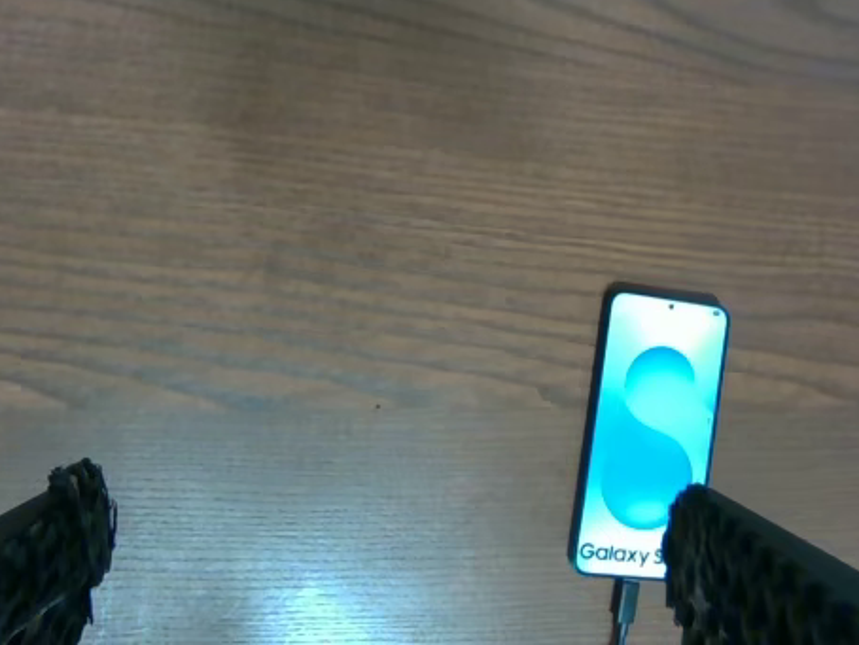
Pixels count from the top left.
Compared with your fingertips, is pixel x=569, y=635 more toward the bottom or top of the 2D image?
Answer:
Bottom.
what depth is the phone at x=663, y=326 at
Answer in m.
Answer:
0.34 m.
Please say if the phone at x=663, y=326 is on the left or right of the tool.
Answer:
Right.
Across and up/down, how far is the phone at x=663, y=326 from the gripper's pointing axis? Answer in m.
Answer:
Right by 0.15 m and down by 0.09 m.
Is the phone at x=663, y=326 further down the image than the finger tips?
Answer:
No.
